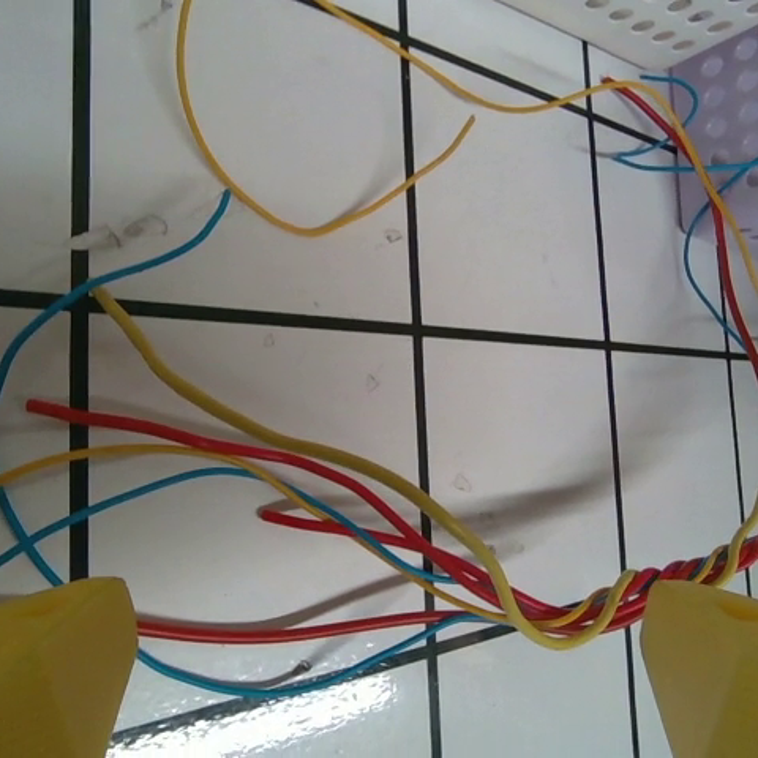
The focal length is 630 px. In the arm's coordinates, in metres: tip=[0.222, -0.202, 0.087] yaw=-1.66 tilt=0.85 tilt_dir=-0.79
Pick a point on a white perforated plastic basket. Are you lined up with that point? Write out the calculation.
White perforated plastic basket: at (651, 32)
Spot straight below the gripper: (203, 555)
Gap right in the picture ≈ 0.169 m
Gap up in the picture ≈ 0.202 m
Picture right, in the arm's axes = (cos(yaw), sin(yaw)) = (cos(-1.66), sin(-1.66)) = (-0.089, -0.996)
Picture up, in the arm's axes = (-sin(yaw), cos(yaw)) = (0.996, -0.089)
Move = gap right × picture right + gap up × picture up = 0.169 × (-0.089, -0.996) + 0.202 × (0.996, -0.089) = (0.186, -0.186) m
Goal = tip + move = (0.222, -0.202) + (0.186, -0.186) = (0.408, -0.388) m
Distance to move = √(0.186² + (-0.186)²) = 0.263 m
Lined up (within 0.02 m)? 0.263 ≥ 0.02, so no
